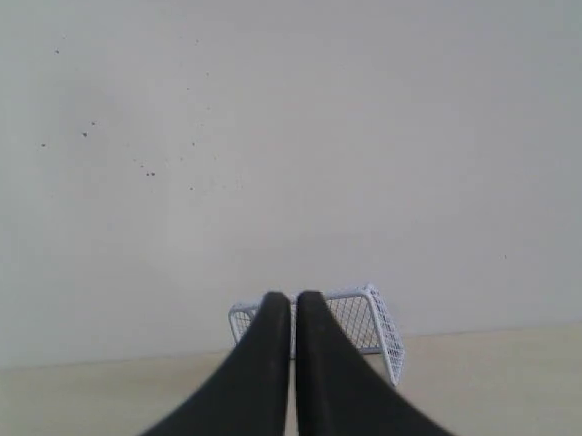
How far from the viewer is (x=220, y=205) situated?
75.4 cm

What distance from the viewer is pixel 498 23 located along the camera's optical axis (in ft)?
1.84

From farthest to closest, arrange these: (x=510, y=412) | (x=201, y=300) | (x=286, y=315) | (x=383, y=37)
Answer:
(x=201, y=300), (x=383, y=37), (x=510, y=412), (x=286, y=315)

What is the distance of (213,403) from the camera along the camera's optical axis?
0.236ft

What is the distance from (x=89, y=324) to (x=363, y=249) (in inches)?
20.82

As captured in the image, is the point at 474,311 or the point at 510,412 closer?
the point at 510,412

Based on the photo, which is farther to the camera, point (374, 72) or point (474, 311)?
point (474, 311)

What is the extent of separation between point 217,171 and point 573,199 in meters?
0.48

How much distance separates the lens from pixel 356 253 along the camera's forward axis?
709 millimetres

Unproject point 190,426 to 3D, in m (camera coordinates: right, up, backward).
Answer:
(-0.013, -0.027, -0.066)

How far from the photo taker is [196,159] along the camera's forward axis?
29.23 inches

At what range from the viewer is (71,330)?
92.7 cm

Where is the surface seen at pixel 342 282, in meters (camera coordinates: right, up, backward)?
(0.076, -0.095, -0.729)

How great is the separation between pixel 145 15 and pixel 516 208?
569 mm

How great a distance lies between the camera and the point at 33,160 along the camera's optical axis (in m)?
0.84

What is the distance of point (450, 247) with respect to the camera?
0.67m

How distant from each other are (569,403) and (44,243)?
32.32 inches

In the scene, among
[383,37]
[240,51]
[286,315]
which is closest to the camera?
[286,315]

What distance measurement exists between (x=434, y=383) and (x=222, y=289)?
13.96 inches

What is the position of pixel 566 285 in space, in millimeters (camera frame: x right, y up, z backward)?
(351, -86, -634)

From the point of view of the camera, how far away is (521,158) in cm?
60.1

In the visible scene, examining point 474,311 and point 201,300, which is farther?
point 201,300

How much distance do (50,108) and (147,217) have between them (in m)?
0.23
